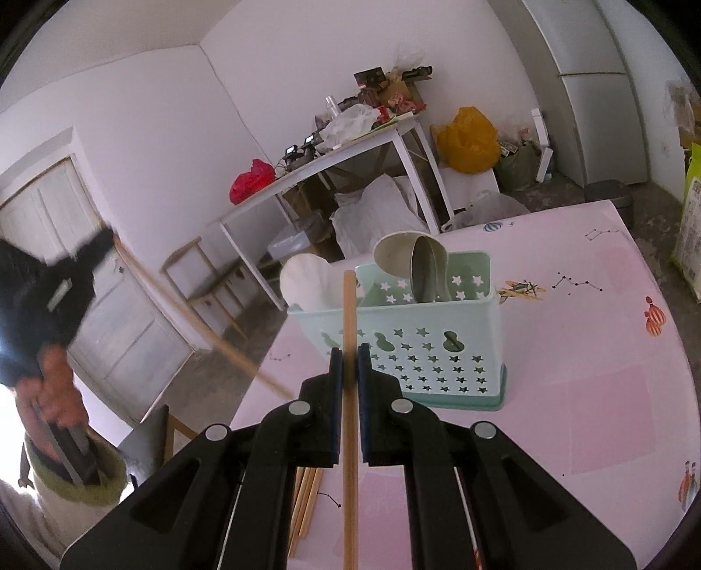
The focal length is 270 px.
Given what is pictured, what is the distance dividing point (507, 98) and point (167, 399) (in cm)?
322.4

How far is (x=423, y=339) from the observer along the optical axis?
7.44 inches

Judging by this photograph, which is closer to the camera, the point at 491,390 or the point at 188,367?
the point at 491,390

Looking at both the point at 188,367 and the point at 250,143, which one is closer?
the point at 188,367

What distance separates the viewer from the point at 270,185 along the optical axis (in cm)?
104.9

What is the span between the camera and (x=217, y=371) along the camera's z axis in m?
1.46

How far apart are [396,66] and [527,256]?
1794 millimetres

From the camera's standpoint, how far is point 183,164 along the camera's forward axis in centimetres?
170.6

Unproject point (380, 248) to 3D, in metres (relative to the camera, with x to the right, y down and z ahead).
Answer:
(0.025, -0.031, 0.197)

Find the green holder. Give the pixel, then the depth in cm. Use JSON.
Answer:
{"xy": [416, 346], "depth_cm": 19.7}

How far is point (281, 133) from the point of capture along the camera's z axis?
2.19m

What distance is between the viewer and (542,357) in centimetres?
22.0

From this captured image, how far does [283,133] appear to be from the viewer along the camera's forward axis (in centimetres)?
217.5

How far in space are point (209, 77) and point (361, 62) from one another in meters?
1.61

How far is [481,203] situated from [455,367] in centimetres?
122.5

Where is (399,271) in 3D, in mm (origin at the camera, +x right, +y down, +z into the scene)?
(43, -15, 215)

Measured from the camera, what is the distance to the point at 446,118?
1.61 metres

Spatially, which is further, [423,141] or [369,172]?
[369,172]
